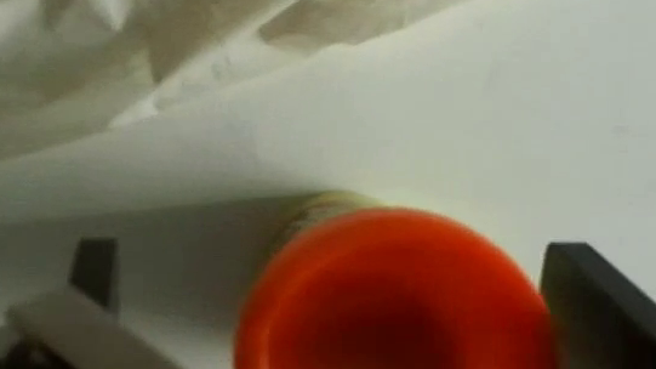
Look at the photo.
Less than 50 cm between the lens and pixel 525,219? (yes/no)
Yes

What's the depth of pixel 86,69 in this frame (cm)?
17.1

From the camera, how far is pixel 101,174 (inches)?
7.3

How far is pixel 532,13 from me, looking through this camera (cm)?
19.6

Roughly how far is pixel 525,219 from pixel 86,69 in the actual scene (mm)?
100

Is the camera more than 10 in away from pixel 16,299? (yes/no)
No

